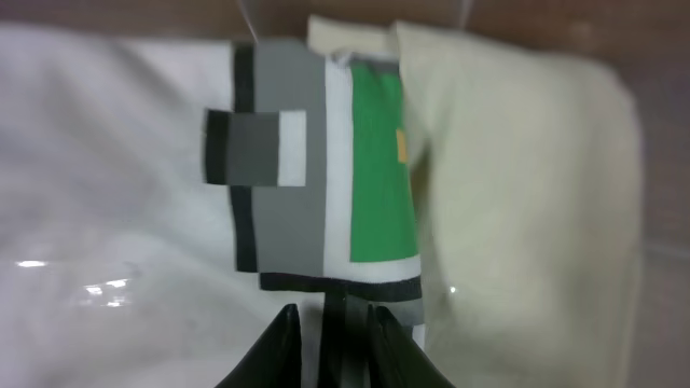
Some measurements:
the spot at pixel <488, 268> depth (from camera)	11 cm
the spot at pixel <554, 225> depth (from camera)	11 cm
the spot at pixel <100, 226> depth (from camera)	11 cm
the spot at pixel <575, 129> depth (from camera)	12 cm
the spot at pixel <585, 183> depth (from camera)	12 cm
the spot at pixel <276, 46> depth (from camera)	10 cm
